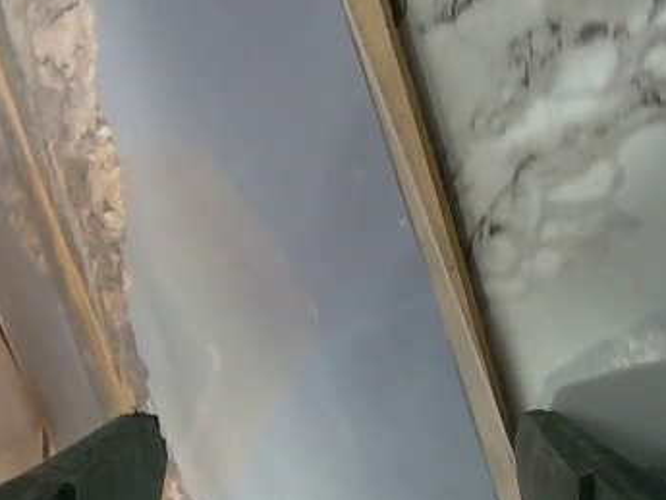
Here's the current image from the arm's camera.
farthest of the surface at (439, 388) and the surface at (238, 334)	surface at (238, 334)
farther from lens, the surface at (224, 31) or the surface at (284, 383)	surface at (284, 383)
the surface at (118, 425) observed depth (inches)	5.2
the surface at (558, 232) / the surface at (238, 334) distance (inches)	5.1
the surface at (558, 232) distance from lens (inches)	5.2
